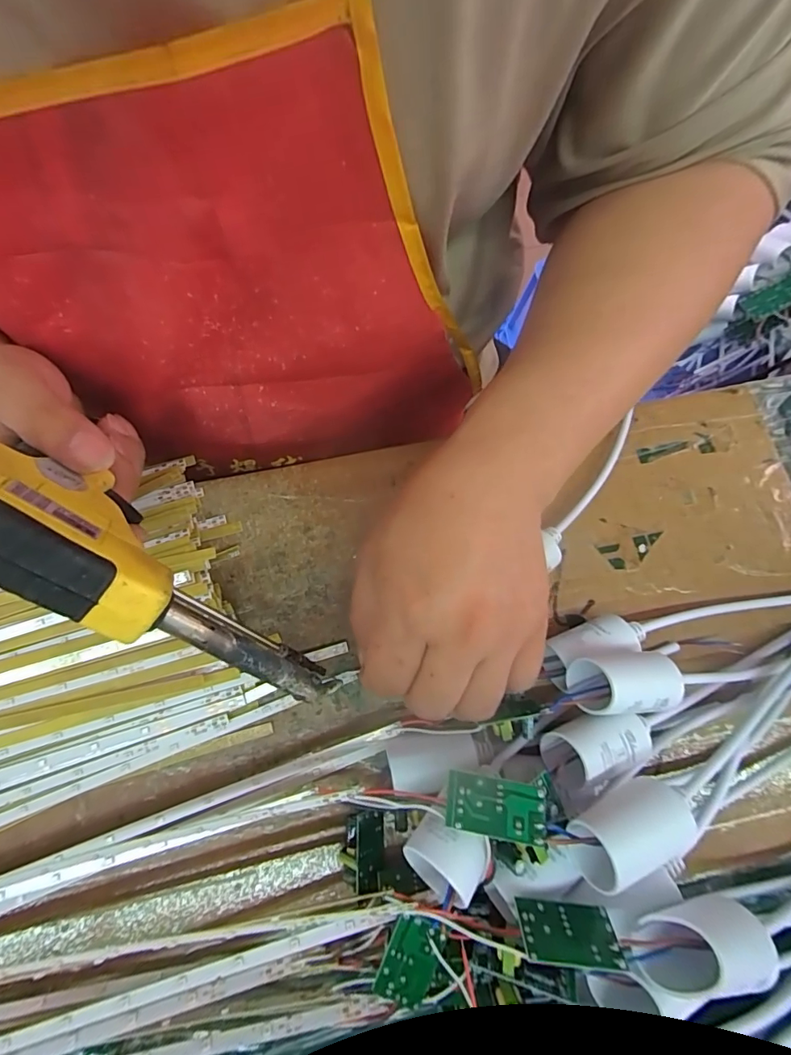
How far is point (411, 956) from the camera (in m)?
0.189
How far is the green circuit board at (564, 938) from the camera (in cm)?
17.3
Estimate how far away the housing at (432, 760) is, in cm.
23.7
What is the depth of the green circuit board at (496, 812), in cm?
18.8
